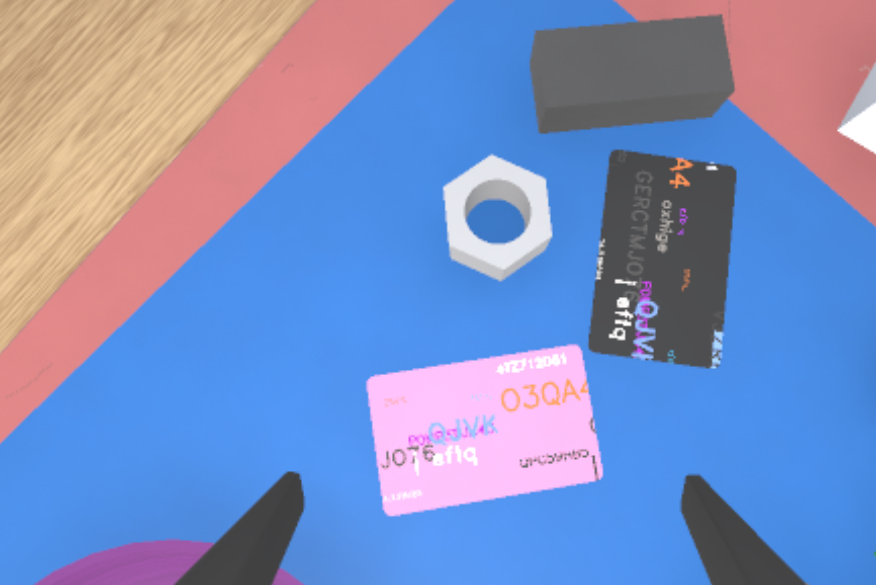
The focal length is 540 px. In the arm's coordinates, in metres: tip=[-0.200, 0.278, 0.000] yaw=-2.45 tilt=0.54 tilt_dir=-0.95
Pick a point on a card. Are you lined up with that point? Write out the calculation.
Card: pixel (482, 430)
Where the gripper would land: (484, 454)
Error right in the image ≈ -0.001 m
Error up in the image ≈ 0.010 m
Image right, in the arm's axes = (cos(yaw), sin(yaw)) = (cos(-2.45), sin(-2.45)) = (-0.770, -0.638)
Image up, in the arm's axes = (-sin(yaw), cos(yaw)) = (0.638, -0.770)
Move = error right × image right + error up × image up = -0.001 × (-0.770, -0.638) + 0.010 × (0.638, -0.770) = (0.007, -0.007) m
Target = tip + move = (-0.200, 0.278) + (0.007, -0.007) = (-0.193, 0.271) m
Distance to move = √(0.007² + (-0.007)²) = 0.010 m
Lined up (within 0.02 m)? 0.010 < 0.02, so yes
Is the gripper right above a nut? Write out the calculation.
Nut: pixel (500, 187)
Where the gripper would land: (484, 454)
Error right in the image ≈ 0.005 m
Error up in the image ≈ 0.103 m
Image right, in the arm's axes = (cos(yaw), sin(yaw)) = (cos(-2.45), sin(-2.45)) = (-0.770, -0.638)
Image up, in the arm's axes = (-sin(yaw), cos(yaw)) = (0.638, -0.770)
Move = error right × image right + error up × image up = 0.005 × (-0.770, -0.638) + 0.103 × (0.638, -0.770) = (0.062, -0.082) m
Target = tip + move = (-0.200, 0.278) + (0.062, -0.082) = (-0.138, 0.196) m
Distance to move = √(0.062² + (-0.082)²) = 0.103 m
Lined up (within 0.02 m)? 0.103 ≥ 0.02, so no
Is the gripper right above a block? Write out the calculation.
Block: pixel (630, 73)
Where the gripper would land: (484, 454)
Error right in the image ≈ 0.055 m
Error up in the image ≈ 0.147 m
Image right, in the arm's axes = (cos(yaw), sin(yaw)) = (cos(-2.45), sin(-2.45)) = (-0.770, -0.638)
Image up, in the arm's axes = (-sin(yaw), cos(yaw)) = (0.638, -0.770)
Move = error right × image right + error up × image up = 0.055 × (-0.770, -0.638) + 0.147 × (0.638, -0.770) = (0.051, -0.148) m
Target = tip + move = (-0.200, 0.278) + (0.051, -0.148) = (-0.149, 0.130) m
Distance to move = √(0.051² + (-0.148)²) = 0.157 m
Lined up (within 0.02 m)? 0.157 ≥ 0.02, so no
